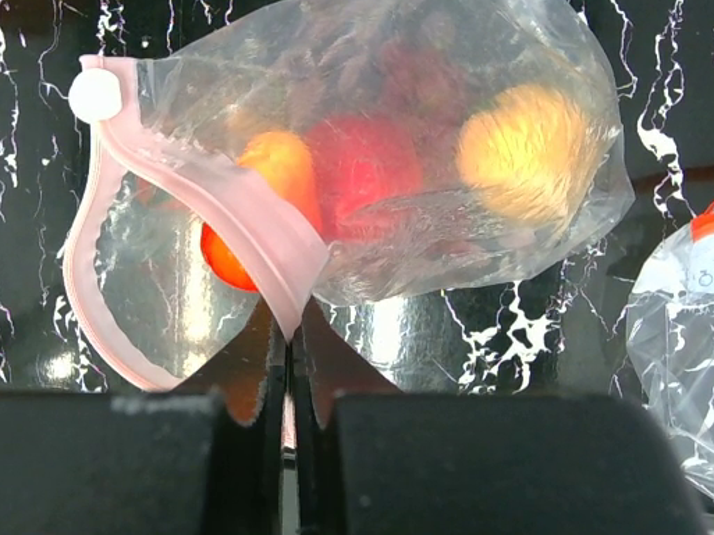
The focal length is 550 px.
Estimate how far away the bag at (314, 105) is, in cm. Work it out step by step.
Actual span ≈ 22.3 cm
Endpoints: (281, 1), (377, 299)
Span in the image = √((377 - 281)² + (299 - 1)²) = 313 px
Distance = focal length · actual span / span in the image = 550 · 22.3 / 313 = 39.2 cm
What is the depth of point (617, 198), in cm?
36.4
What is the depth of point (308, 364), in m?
0.091
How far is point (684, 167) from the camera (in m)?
0.358
